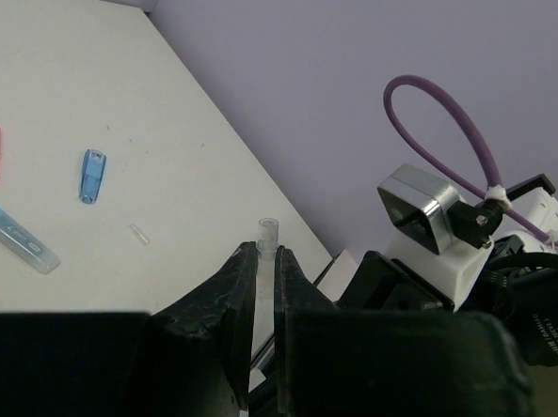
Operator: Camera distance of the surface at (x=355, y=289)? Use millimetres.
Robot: approximately 222 millimetres
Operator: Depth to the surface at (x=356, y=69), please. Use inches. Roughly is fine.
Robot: approximately 27 inches
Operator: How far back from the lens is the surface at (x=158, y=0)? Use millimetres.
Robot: approximately 831 millimetres
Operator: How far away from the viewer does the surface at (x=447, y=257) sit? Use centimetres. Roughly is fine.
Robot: approximately 20 centimetres
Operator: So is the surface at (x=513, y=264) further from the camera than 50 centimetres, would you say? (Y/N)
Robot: N
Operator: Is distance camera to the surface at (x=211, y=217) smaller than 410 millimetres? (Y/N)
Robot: N
